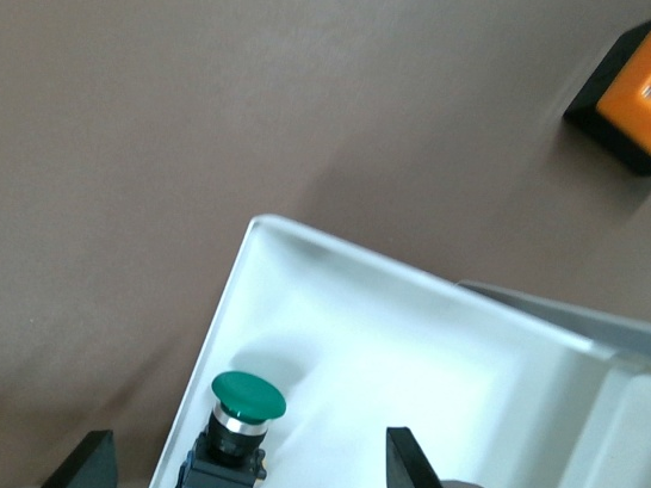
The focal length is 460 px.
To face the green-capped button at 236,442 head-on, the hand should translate 0.4 inches left and 1.2 inches down.
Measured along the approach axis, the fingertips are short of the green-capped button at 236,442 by 2.3 inches.
